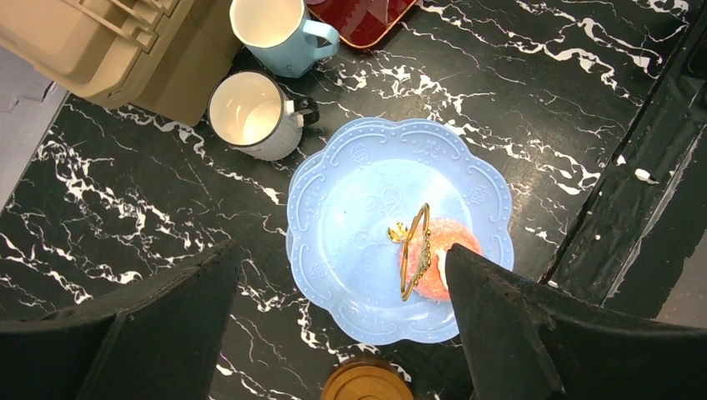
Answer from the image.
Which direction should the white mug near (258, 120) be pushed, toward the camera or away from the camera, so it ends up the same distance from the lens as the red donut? toward the camera
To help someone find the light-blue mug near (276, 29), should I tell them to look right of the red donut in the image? no
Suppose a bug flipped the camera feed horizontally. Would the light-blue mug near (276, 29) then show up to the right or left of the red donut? right
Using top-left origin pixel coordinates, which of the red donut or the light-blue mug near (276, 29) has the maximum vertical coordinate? the red donut
